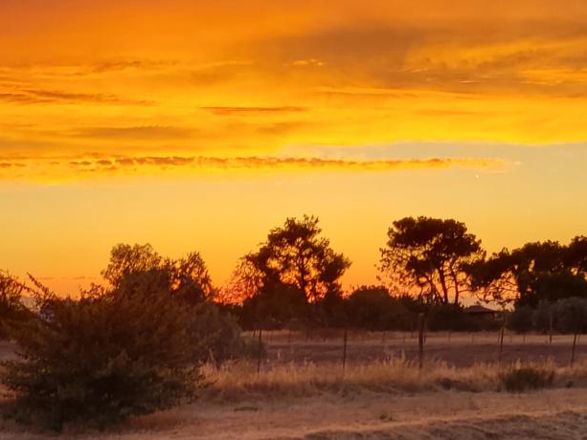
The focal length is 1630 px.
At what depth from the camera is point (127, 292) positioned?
88.2ft

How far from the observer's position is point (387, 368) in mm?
36333

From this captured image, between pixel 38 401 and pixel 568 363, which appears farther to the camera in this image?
pixel 568 363

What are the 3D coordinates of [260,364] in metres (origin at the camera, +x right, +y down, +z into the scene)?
(-0.90, 3.99, 44.83)

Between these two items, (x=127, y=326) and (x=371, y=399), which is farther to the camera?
(x=371, y=399)

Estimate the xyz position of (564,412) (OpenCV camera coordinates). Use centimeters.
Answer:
(443, 316, 2682)

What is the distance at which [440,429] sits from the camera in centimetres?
2441

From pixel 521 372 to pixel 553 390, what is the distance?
1.37 meters

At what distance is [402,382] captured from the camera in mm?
35088

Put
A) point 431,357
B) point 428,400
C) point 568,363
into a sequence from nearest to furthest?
point 428,400 < point 568,363 < point 431,357

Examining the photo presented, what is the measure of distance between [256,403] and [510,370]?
320 inches

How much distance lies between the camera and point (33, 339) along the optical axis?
26.0 meters

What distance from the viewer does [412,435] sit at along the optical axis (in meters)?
23.8

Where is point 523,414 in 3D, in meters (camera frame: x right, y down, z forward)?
(3.68, 3.13, 26.27)

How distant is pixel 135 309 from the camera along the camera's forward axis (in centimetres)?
2634

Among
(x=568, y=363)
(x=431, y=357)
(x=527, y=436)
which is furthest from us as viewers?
(x=431, y=357)

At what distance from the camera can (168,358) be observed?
2657 centimetres

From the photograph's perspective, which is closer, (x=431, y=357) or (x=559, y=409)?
(x=559, y=409)

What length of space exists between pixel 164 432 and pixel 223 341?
26.0 meters

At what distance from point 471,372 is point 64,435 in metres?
14.8

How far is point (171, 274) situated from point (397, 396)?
44.0 metres

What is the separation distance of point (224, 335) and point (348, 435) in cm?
2867

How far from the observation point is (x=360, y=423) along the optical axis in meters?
25.6
